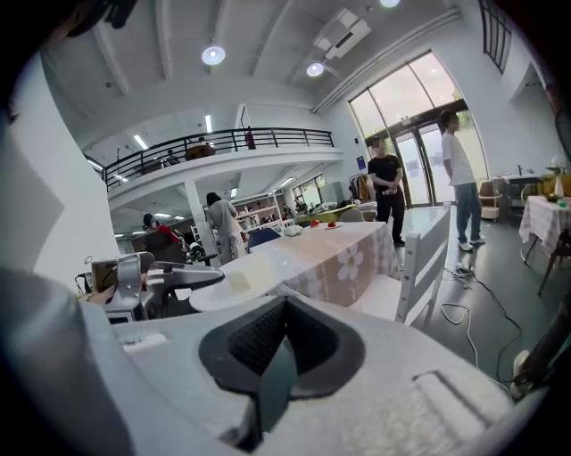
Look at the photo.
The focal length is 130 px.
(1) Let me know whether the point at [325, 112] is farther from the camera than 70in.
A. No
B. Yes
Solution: B. Yes
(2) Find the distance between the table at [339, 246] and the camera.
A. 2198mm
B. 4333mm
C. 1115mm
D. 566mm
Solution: D. 566mm
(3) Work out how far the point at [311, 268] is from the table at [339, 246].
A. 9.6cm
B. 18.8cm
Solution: B. 18.8cm
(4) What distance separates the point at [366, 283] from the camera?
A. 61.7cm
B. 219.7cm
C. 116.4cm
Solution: A. 61.7cm
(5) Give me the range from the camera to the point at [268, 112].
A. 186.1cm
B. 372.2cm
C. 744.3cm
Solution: B. 372.2cm
